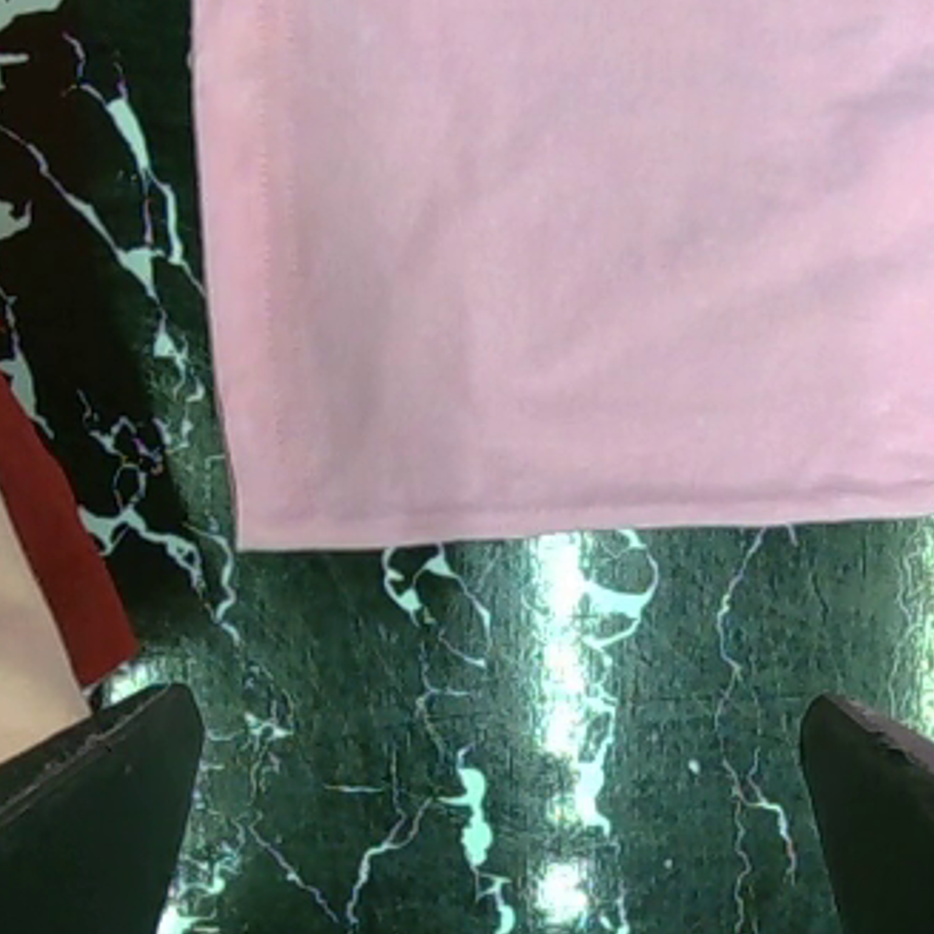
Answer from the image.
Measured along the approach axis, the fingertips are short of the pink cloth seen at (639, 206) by 0.18 meters.
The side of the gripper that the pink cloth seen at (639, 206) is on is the right.
